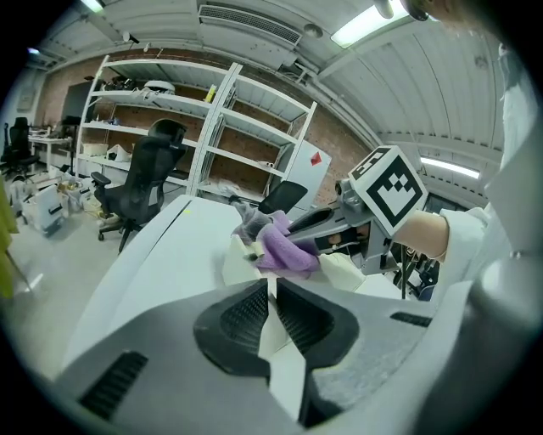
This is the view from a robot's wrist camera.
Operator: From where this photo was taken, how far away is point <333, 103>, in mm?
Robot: 1616
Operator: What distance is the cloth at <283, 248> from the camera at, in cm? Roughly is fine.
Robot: 17
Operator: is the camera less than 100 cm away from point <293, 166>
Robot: No.
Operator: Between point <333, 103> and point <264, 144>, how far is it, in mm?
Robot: 1375
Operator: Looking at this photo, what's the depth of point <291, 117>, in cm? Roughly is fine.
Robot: 165
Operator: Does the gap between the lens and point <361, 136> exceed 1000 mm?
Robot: Yes.
